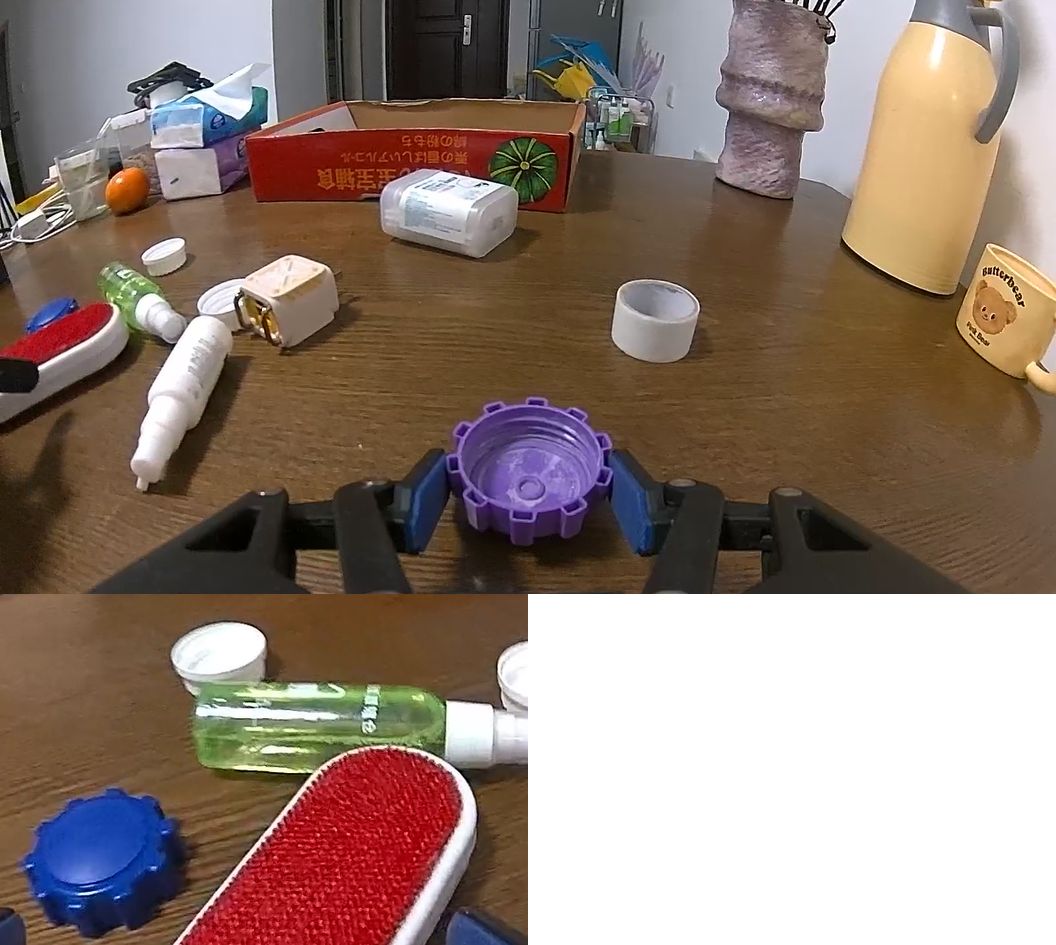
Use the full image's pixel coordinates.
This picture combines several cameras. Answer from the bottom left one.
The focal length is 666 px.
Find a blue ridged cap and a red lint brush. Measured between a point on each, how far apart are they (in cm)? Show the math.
Blue ridged cap: at (100, 861), depth ≈ 20.8 cm
Red lint brush: at (313, 932), depth ≈ 15.9 cm
Difference in the image plane ≈ 6.3 cm
Depth difference = 20.8 - 15.9 = 4.9 cm
Straight-line distance = √(difference in the image plane² + depth difference²) = √(6.3² + 4.9²) = 8.0 cm
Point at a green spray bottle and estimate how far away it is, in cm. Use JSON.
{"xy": [322, 728], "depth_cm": 22.5}
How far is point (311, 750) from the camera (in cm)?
22.8
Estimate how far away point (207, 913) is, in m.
0.17
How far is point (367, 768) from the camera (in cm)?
20.1
